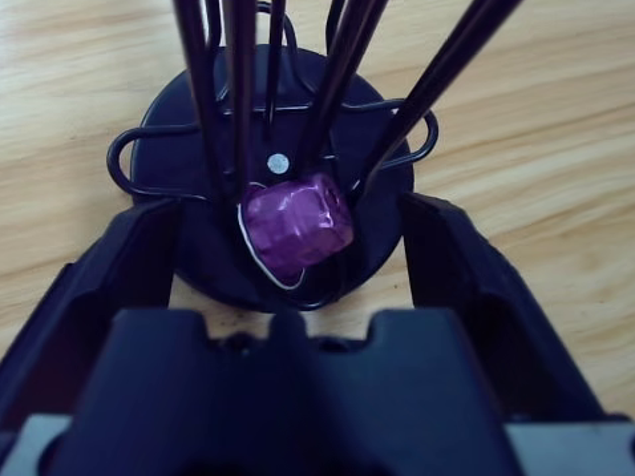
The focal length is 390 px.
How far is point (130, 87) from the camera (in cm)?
16.4
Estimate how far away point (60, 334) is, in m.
0.07
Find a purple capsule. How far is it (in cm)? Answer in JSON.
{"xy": [295, 222], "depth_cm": 11.4}
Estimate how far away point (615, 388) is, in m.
0.15
